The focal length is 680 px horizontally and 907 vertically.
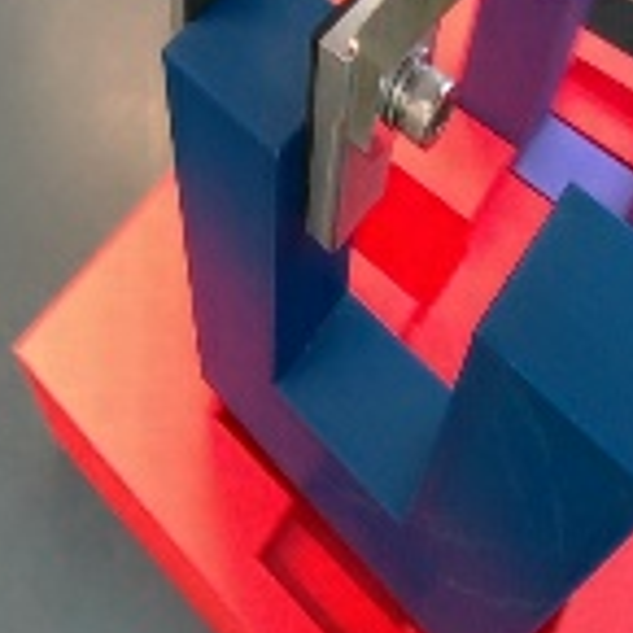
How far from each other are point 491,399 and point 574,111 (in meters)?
0.203

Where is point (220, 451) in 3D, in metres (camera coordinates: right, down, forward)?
(-0.030, 0.031, 0.209)

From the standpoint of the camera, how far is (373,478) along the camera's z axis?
173mm

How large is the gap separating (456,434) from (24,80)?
294 millimetres

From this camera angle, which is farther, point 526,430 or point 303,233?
point 303,233

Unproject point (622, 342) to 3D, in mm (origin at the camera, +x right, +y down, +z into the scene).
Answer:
(48, 3, 112)

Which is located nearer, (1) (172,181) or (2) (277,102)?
(2) (277,102)

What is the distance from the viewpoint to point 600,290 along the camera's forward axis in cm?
11.6

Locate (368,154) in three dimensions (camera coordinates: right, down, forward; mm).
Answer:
(10, -24, 134)

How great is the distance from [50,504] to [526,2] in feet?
0.714

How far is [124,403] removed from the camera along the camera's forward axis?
0.697 ft

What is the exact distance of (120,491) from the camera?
0.219 meters

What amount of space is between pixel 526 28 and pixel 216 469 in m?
0.153

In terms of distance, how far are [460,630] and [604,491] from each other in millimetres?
77

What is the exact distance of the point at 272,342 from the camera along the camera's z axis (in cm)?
16.7

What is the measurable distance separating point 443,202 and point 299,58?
0.131m

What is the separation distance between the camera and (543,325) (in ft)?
0.372

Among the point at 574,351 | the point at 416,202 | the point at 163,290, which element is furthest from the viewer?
the point at 416,202

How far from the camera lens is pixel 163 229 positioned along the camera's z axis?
241mm

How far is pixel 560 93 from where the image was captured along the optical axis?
29.3 cm

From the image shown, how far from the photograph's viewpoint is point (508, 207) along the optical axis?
0.878ft

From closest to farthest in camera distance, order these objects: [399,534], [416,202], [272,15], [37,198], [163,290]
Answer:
[272,15] → [399,534] → [163,290] → [416,202] → [37,198]

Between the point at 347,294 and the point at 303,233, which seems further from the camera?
the point at 347,294
